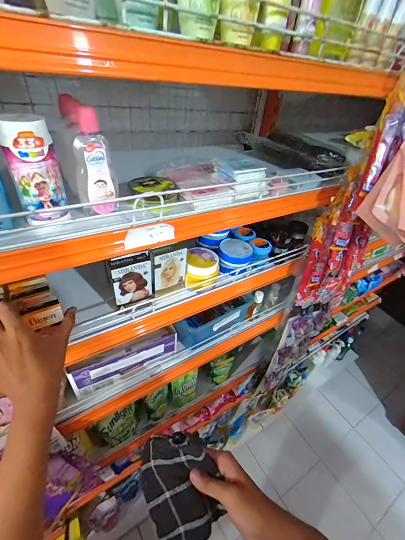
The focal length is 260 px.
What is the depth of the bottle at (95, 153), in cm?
32.9
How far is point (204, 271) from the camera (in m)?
0.521
